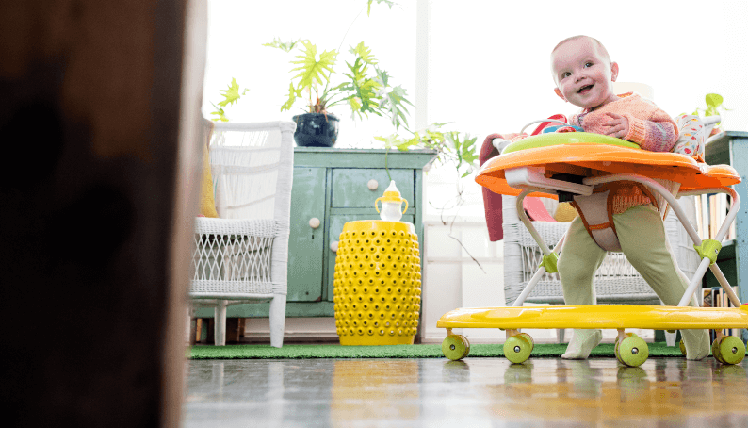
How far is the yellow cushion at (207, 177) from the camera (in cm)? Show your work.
Edges: (205, 146), (215, 218)
True size ≈ 28.2 cm
Apparent size = √((215 − 205)² + (218 − 146)²) = 73 px
Focal length ≈ 550 px
Distance from the camera = focal length × true size ÷ apparent size = 550 × 28.2 ÷ 73 = 212.5 cm
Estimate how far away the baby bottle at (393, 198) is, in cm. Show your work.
Edges: (393, 180), (383, 220)
True size ≈ 17.6 cm
Apparent size = √((393 − 383)² + (220 − 180)²) = 41 px
Distance from the camera = focal length × true size ÷ apparent size = 550 × 17.6 ÷ 41 = 236.1 cm
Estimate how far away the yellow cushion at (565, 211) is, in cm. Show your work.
Edges: (554, 213), (578, 213)
True size ≈ 10.3 cm
Apparent size = 578 − 554 = 24 px
Distance from the camera = focal length × true size ÷ apparent size = 550 × 10.3 ÷ 24 = 236.0 cm
